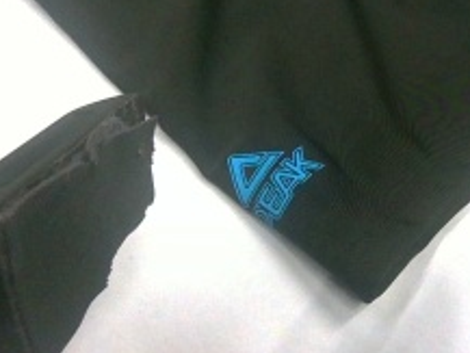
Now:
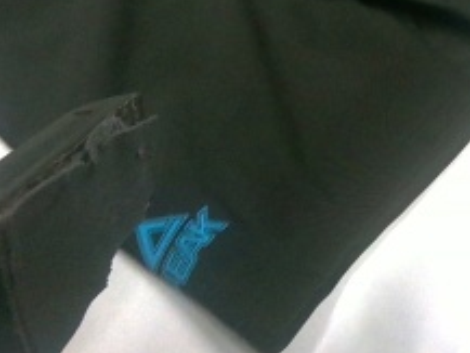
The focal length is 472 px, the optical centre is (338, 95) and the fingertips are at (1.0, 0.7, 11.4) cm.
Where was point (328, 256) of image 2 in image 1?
[426, 208]
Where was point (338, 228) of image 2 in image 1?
[437, 182]
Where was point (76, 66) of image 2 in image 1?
[170, 6]
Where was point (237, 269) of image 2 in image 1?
[332, 211]
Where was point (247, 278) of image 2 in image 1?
[344, 220]
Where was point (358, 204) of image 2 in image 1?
[455, 162]
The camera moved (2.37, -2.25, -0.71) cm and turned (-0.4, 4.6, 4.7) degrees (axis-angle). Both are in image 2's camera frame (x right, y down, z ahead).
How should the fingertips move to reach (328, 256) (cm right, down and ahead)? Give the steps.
In image 1: (426, 208)
Lens distortion: small
With the camera's turn undone = (426, 208) rotated by (0.4, -4.6, -4.7) degrees = (396, 197)
Disparity in x = 396 - 328 = 68 px
Pixels from centre = 396 - 338 = 58 px
Depth = (focal length * move right - pixels from centre * move ahead) / disparity = (472 * 2.37 - 58 * (-0.71)) / 68 = (1118.64 - (-41.18)) / 68 = 1159.82 / 68 = 17.1 cm
Right of the camera = (x - centre x) * depth / focal length = (328 - 338) * 17.1 / 472 = -0.4 cm
Down from the camera = (y - centre y) * depth / focal length = (256 - 95) * 17.1 / 472 = 5.8 cm
Offset = (right, down, depth) - fingertips = (-0.4, 5.8, 17.1) - (1.0, 0.7, 11.4) = (-1.4, 5.1, 5.7) cm
Is that point where the fingertips would close? no
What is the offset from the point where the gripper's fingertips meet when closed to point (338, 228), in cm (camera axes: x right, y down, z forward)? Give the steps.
In image 1: (437, 182)
Lens distortion: small
With the camera's turn undone = (437, 182) rotated by (0.4, -4.6, -4.7) degrees = (404, 171)
Disparity in x = 404 - 338 = 66 px
Pixels from centre = 404 - 338 = 66 px
Depth = (focal length * move right - pixels from centre * move ahead) / disparity = (472 * 2.37 - 66 * (-0.71)) / 66 = (1118.64 - (-46.86)) / 66 = 1165.5 / 66 = 17.7 cm
Right of the camera = (x - centre x) * depth / focal length = (338 - 338) * 17.7 / 472 = 0.0 cm
Down from the camera = (y - centre y) * depth / focal length = (228 - 95) * 17.7 / 472 = 5.0 cm
Offset = (right, down, depth) - fingertips = (0.0, 5.0, 17.7) - (1.0, 0.7, 11.4) = (-1.0, 4.3, 6.3) cm
Is that point where the fingertips would close? no
